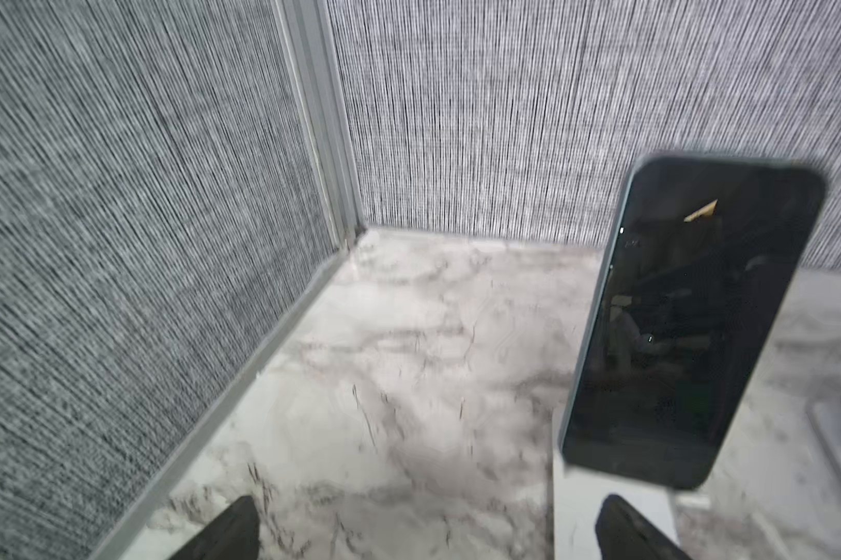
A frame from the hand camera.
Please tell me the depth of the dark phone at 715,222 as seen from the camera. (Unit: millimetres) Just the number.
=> 140
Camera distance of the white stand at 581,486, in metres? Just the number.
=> 0.207
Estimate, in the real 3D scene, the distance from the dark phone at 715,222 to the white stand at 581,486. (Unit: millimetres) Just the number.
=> 149
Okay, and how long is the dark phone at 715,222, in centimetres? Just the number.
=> 14.1
